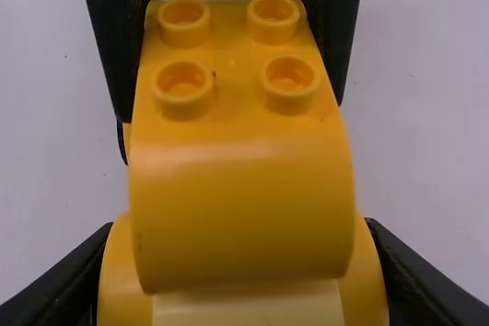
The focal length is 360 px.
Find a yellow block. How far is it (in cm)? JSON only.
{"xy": [242, 195], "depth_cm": 5.4}
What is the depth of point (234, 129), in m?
0.06
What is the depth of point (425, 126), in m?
0.13
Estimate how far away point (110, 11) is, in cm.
6.3
